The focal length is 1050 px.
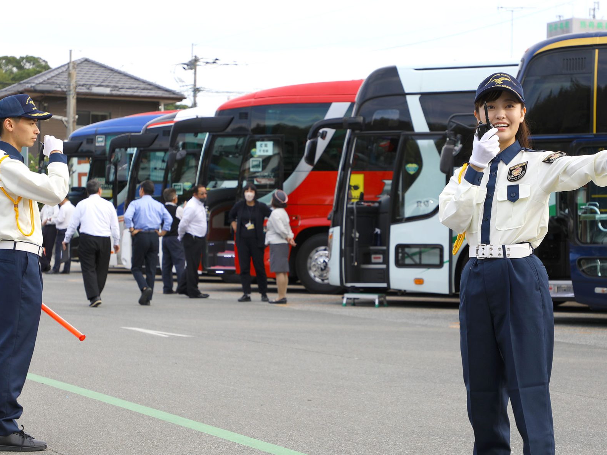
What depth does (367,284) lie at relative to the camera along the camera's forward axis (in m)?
16.6

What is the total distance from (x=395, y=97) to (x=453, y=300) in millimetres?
4508

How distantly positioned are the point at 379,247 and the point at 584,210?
156 inches

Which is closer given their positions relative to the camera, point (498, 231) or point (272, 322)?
point (498, 231)

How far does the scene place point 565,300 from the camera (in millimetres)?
14241

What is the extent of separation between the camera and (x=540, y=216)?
4222mm

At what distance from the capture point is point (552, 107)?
1387 cm

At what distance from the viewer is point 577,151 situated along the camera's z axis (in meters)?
13.6

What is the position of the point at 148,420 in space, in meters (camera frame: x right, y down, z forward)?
(-1.00, 1.25, 6.76)

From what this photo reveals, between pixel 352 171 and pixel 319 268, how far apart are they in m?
3.32

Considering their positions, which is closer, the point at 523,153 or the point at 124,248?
the point at 523,153

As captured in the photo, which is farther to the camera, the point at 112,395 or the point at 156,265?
the point at 156,265

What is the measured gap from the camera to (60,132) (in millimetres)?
64182

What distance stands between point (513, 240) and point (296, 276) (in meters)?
16.0

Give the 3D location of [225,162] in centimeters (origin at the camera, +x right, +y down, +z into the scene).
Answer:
(-157, -131, 2126)

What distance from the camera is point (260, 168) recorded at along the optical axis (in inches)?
822

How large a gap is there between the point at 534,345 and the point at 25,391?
193 inches

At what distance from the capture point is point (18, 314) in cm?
601

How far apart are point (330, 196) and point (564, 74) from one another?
6806mm

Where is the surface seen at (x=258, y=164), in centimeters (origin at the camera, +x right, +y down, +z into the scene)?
(-89, -125, 2090)

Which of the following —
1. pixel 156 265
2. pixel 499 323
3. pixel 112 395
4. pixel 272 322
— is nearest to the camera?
pixel 499 323

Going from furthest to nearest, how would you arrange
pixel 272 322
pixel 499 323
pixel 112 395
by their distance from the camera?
1. pixel 272 322
2. pixel 112 395
3. pixel 499 323

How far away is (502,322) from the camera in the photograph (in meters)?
4.16
